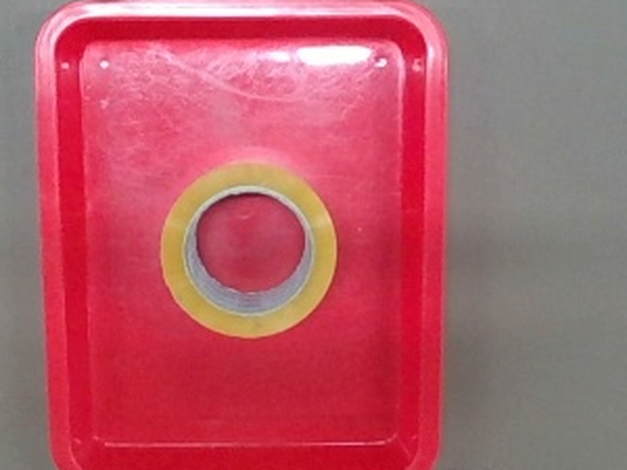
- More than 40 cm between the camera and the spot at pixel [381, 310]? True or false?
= true
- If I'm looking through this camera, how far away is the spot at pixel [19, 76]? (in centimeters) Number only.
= 53
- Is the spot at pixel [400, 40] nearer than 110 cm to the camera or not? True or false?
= true
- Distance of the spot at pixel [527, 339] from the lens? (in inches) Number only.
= 23
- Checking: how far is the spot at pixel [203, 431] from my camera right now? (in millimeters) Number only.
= 579
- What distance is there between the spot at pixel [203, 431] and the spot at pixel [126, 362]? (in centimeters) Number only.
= 7
